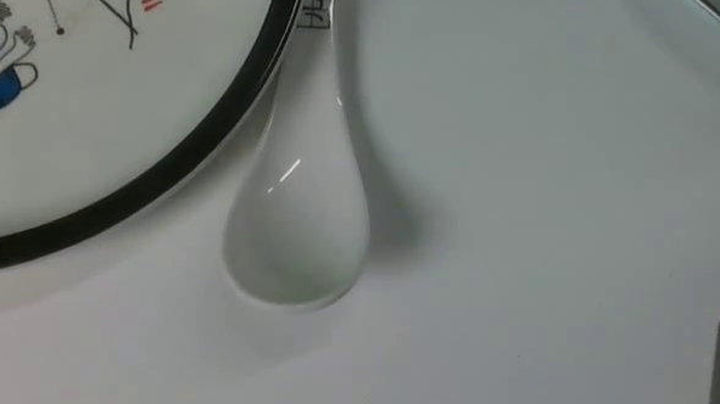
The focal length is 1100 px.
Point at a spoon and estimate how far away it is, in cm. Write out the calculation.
Location: (294, 250)
Edge pixels: (287, 306), (330, 2)
Size in pixels = sqrt((330 - 287)**2 + (306 - 2)**2) = 307 px
Real size ~ 8.6 cm
Depth = focal length * real size / size in pixels = 1100 * 8.6 / 307 = 30.8 cm
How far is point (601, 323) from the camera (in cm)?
29.4
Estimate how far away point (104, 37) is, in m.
0.305
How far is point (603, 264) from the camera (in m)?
0.298
